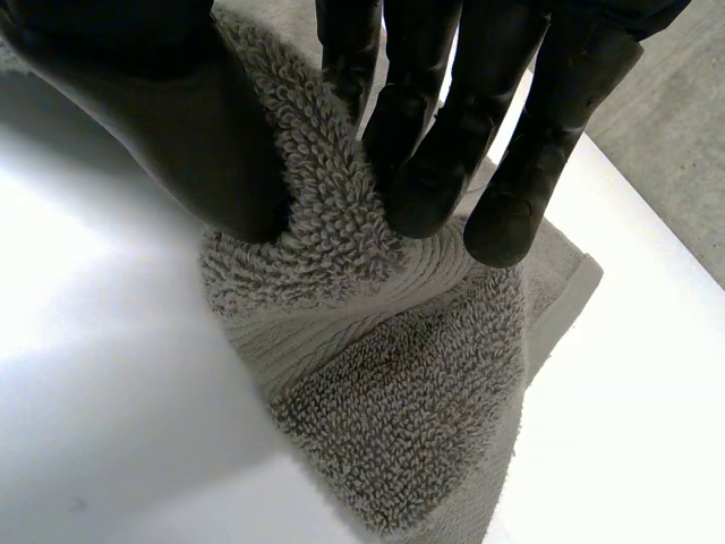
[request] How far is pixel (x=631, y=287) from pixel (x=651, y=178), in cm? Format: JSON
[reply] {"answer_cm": 22.2}
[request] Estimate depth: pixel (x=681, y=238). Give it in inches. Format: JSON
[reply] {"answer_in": 22.2}
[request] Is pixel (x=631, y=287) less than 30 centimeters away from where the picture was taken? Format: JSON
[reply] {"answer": false}
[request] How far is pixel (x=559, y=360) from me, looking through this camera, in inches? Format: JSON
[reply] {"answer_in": 13.2}
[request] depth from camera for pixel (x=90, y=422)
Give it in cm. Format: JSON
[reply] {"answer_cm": 20.1}
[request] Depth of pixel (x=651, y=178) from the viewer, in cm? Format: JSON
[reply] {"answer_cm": 58.0}
